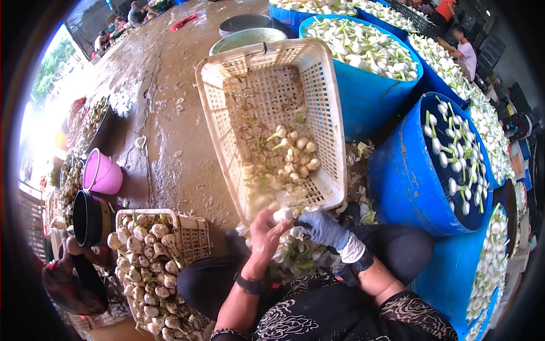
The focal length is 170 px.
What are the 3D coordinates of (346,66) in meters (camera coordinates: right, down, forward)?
(0.191, -0.327, 0.438)

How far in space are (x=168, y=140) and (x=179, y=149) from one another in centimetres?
11.7

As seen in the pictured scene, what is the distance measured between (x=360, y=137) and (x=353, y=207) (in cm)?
37.5

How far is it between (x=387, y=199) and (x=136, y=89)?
1.851 meters

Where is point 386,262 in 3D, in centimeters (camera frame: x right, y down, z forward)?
(25.5, 22.2, 33.6)

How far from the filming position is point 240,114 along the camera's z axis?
2.091ft

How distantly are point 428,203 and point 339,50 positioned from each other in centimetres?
58.9

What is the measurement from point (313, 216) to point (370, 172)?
0.531m

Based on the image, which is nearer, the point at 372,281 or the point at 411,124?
the point at 372,281

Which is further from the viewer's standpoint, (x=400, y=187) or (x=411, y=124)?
(x=400, y=187)

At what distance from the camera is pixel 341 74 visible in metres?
0.470

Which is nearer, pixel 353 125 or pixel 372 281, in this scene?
pixel 372 281

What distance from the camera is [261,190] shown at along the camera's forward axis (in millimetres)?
671

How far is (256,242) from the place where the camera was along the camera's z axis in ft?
1.076

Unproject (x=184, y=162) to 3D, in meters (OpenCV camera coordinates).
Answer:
(-0.509, -0.054, 0.780)

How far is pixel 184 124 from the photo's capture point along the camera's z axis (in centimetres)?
85.7

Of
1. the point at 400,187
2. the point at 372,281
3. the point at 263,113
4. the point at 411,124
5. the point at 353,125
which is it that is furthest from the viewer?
the point at 353,125

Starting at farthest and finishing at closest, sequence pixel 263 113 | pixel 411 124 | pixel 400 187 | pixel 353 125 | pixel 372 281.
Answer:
pixel 353 125
pixel 263 113
pixel 400 187
pixel 411 124
pixel 372 281

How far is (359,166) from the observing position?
799 mm

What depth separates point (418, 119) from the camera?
39.2 cm

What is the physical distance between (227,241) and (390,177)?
0.696 meters

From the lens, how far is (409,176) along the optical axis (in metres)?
0.445

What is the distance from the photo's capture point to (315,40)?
353 mm
